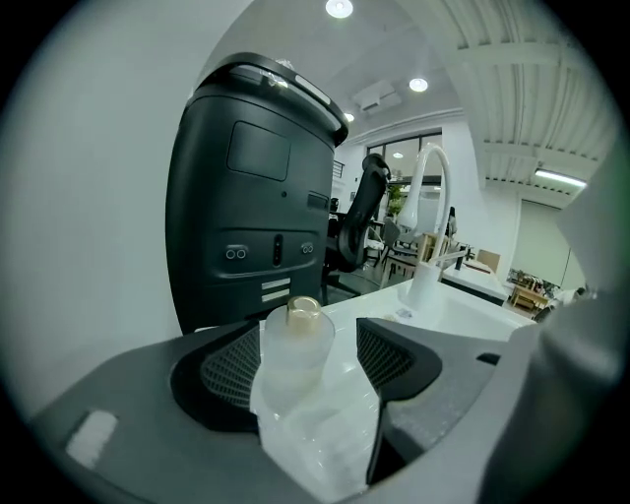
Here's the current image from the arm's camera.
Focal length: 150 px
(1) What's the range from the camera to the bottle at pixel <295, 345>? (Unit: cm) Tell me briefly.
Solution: The bottle at pixel <295, 345> has a depth from the camera of 10.3cm.
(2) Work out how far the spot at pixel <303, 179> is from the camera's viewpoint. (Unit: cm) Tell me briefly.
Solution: Measured from the camera, the spot at pixel <303, 179> is 41.3cm away.
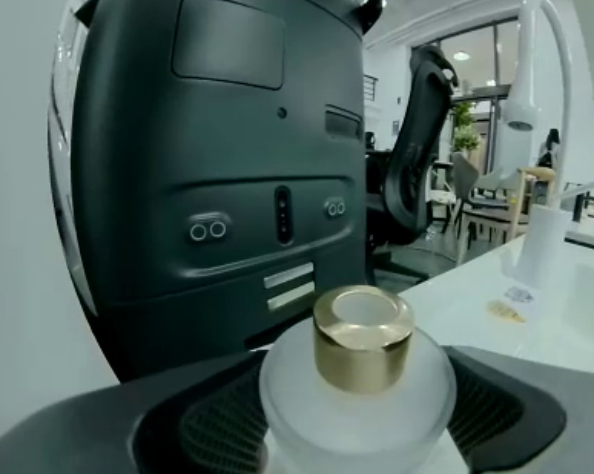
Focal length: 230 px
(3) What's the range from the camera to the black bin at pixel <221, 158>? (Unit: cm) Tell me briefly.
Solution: The black bin at pixel <221, 158> has a depth from the camera of 30.2cm.
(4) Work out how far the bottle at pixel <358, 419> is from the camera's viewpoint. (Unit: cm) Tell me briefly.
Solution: Measured from the camera, the bottle at pixel <358, 419> is 5.4cm away.
